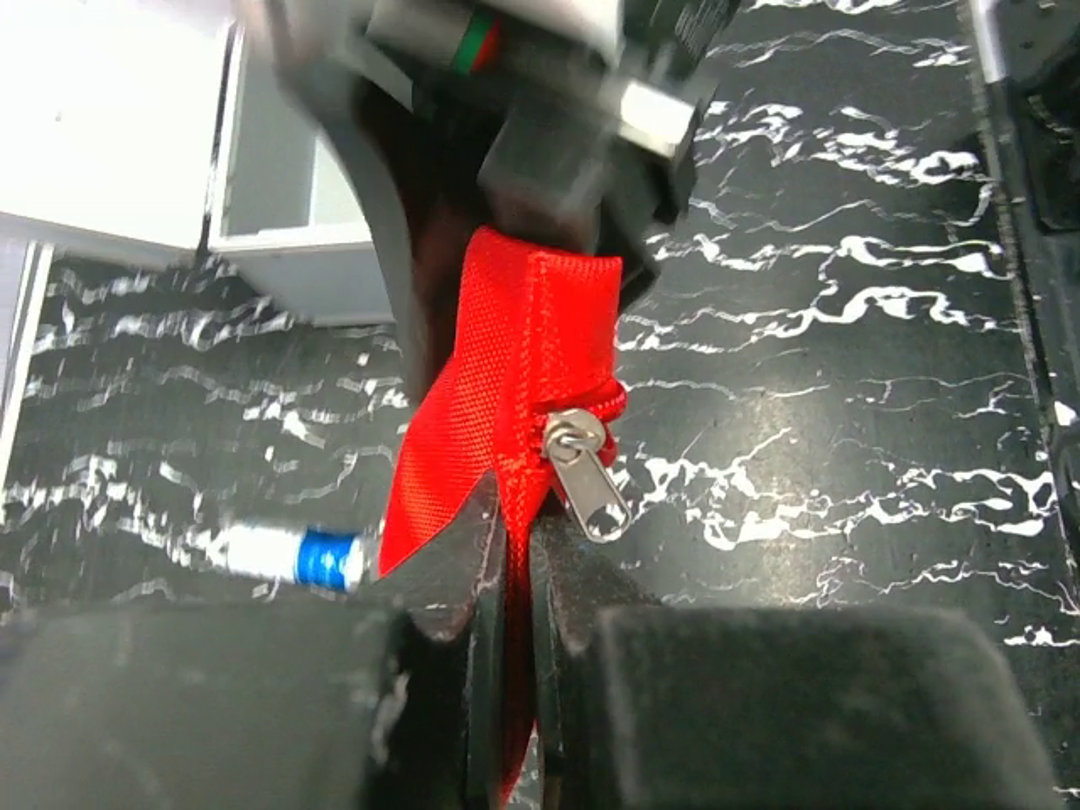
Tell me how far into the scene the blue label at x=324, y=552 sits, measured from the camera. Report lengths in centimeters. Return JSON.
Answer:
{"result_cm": 40.5}
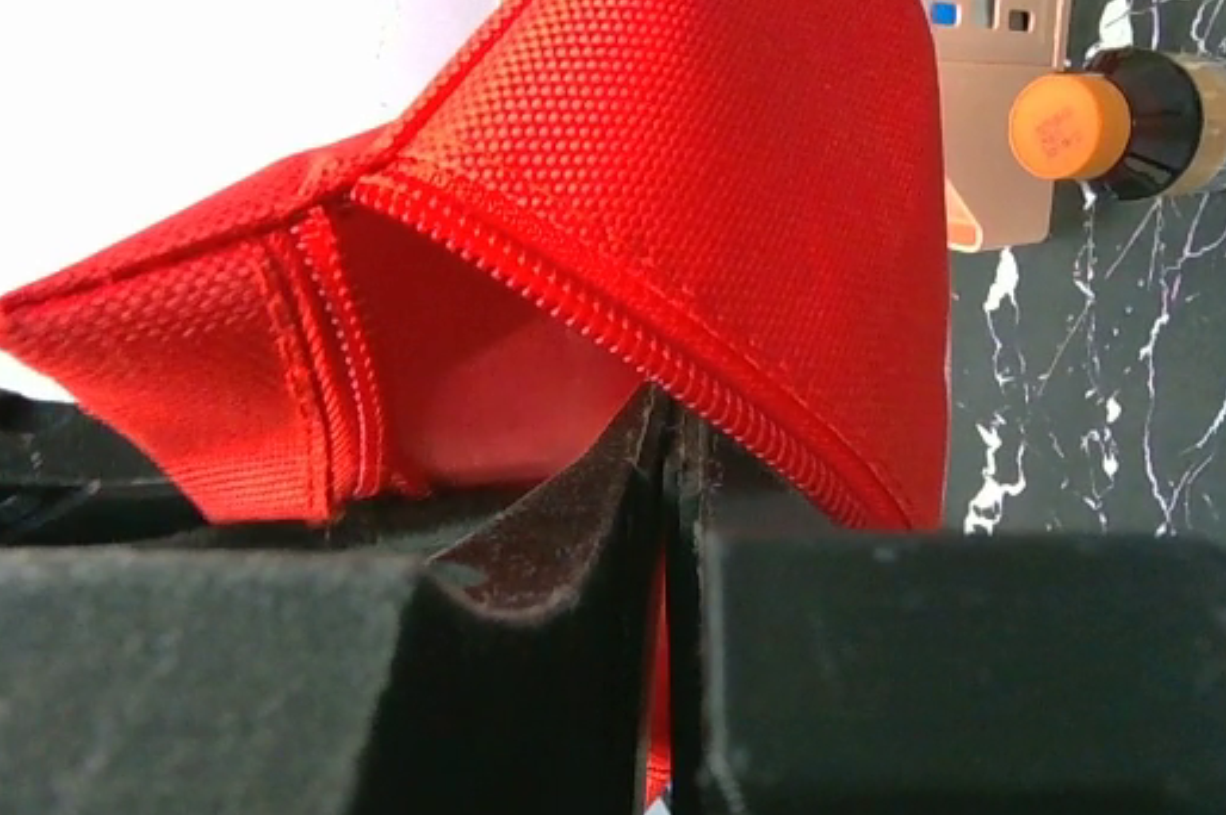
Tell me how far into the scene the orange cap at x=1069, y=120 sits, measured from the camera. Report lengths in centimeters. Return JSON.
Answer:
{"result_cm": 25.0}
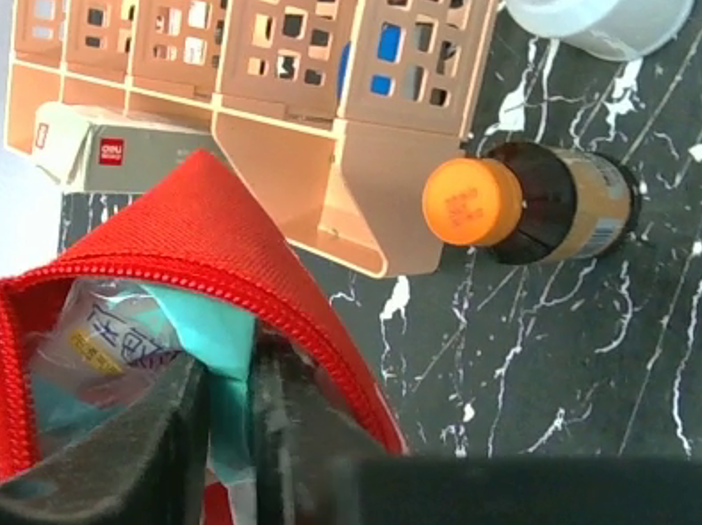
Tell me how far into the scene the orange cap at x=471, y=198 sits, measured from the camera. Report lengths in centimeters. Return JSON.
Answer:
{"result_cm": 22.5}
